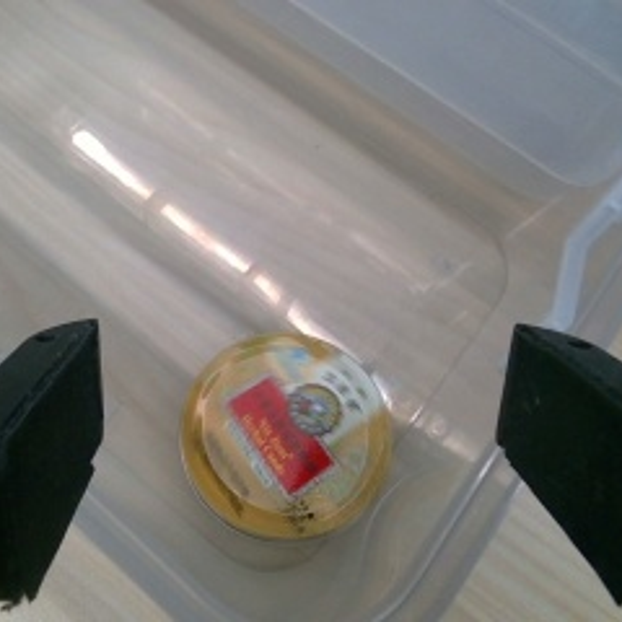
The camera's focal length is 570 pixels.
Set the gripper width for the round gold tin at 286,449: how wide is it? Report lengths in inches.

Approximately 2.8 in.

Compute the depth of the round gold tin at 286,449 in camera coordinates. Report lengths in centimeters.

Approximately 18.9 cm.

